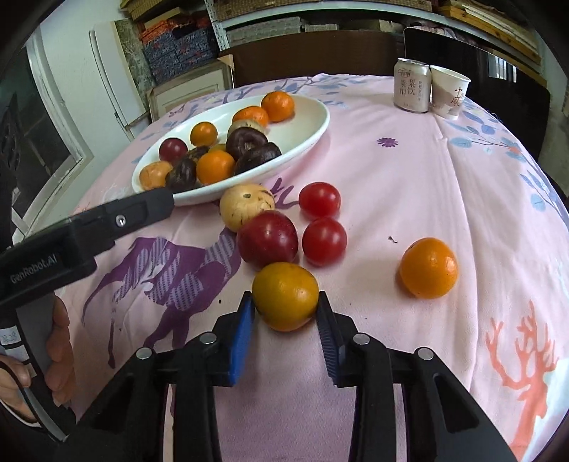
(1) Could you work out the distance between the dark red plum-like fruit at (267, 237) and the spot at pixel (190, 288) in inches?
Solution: 3
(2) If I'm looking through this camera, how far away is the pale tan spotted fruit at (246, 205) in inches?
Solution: 6
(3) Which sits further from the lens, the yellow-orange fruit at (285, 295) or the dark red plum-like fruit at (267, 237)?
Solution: dark red plum-like fruit
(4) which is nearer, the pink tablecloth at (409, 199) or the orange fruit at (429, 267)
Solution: orange fruit
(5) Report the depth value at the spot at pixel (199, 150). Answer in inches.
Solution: 9
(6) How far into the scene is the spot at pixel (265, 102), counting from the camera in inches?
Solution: 10
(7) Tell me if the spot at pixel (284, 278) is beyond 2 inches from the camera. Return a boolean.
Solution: True
